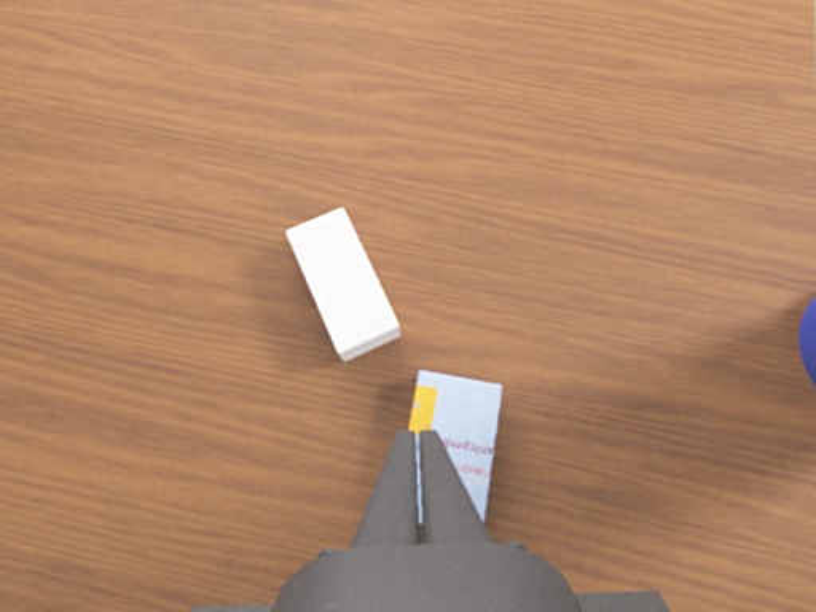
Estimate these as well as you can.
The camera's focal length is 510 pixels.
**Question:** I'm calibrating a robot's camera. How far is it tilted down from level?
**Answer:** ~73 deg

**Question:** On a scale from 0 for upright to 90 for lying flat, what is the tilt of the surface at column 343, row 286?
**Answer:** ~90 deg

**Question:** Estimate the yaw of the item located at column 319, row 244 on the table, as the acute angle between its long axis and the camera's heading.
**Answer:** ~22 deg

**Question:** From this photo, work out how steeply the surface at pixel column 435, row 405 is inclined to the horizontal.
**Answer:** ~0 deg

